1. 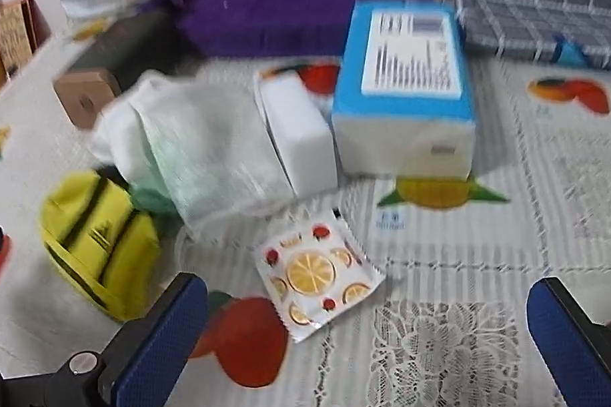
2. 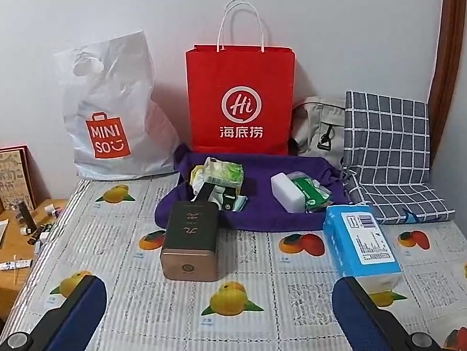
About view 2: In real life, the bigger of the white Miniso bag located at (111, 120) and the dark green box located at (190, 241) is the white Miniso bag.
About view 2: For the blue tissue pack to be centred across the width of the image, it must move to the left.
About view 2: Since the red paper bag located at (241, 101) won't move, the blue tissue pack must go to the left in the image to meet it.
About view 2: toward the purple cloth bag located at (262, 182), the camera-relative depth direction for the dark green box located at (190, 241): farther
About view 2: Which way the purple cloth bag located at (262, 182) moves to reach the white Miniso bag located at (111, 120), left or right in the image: left.
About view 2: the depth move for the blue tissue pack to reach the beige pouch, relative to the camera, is farther
